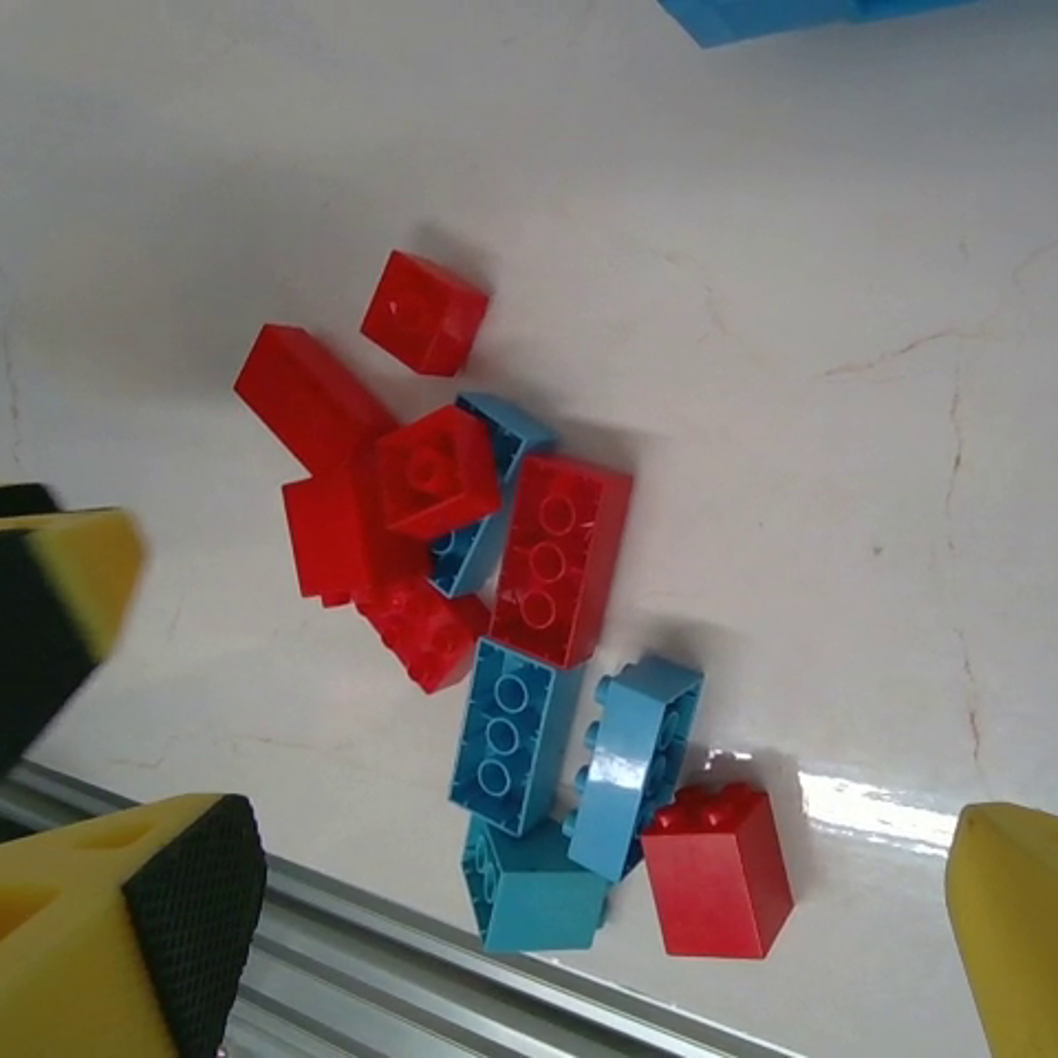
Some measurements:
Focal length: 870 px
Shifting the light blue lego near (536, 902) which way, left or right in the camera view, would widen the horizontal gap between it and the red lego near (721, 893)?
=> left
In a horizontally flipped copy of this photo, is the light blue lego near (536, 902) to the left or right of the red lego near (721, 893)?
=> right
